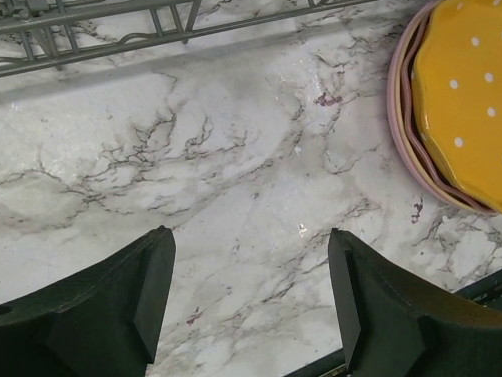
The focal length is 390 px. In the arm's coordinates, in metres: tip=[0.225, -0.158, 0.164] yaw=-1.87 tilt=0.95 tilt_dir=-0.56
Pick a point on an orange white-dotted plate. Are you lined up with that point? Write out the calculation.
Orange white-dotted plate: at (499, 79)
Spot straight below the gripper: (190, 220)
Offset right in the picture ≈ 0.252 m
Offset up in the picture ≈ 0.119 m
Picture right, in the arm's axes = (cos(yaw), sin(yaw)) = (cos(-1.87), sin(-1.87)) = (-0.295, -0.956)
Picture up, in the arm's axes = (-sin(yaw), cos(yaw)) = (0.956, -0.295)
Move = offset right · picture right + offset up · picture up = 0.252 · (-0.295, -0.956) + 0.119 · (0.956, -0.295) = (0.039, -0.276) m
Goal = tip + move = (0.225, -0.158) + (0.039, -0.276) = (0.264, -0.434) m
Length of the move = √(0.039² + (-0.276)²) = 0.279 m
Lined up (within 0.02 m)? 0.279 ≥ 0.02, so no
